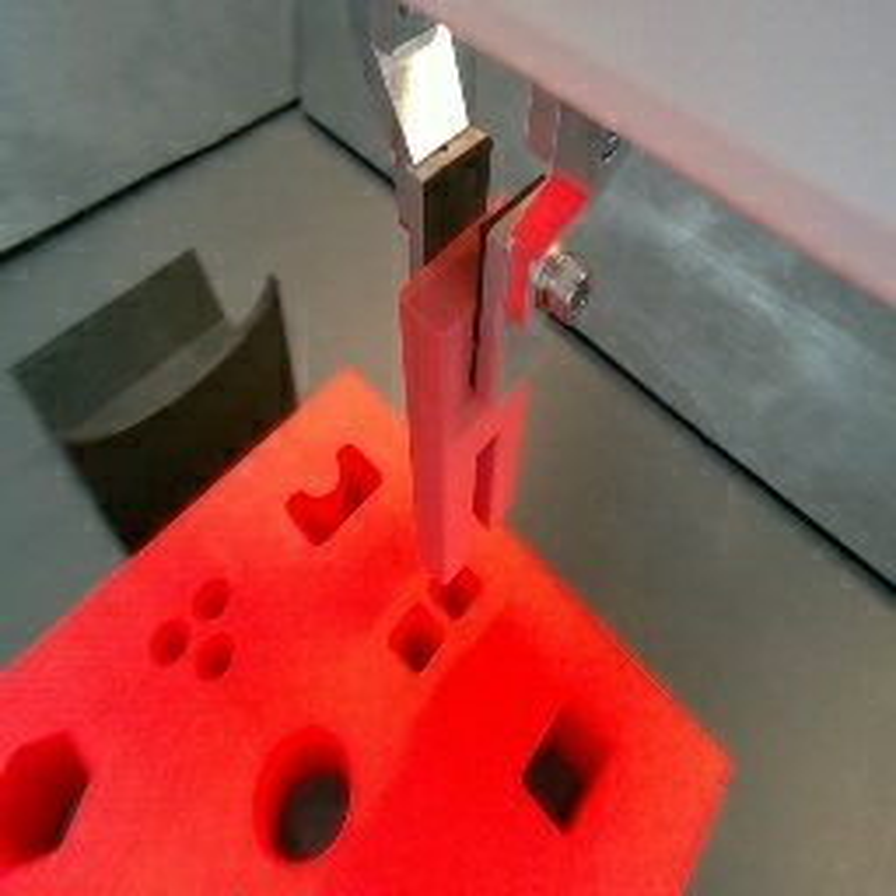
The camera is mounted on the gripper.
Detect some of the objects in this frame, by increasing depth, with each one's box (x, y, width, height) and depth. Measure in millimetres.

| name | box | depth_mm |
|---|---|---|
| red board with holes | [0, 374, 728, 522] | 216 |
| dark gray curved block | [14, 252, 284, 298] | 346 |

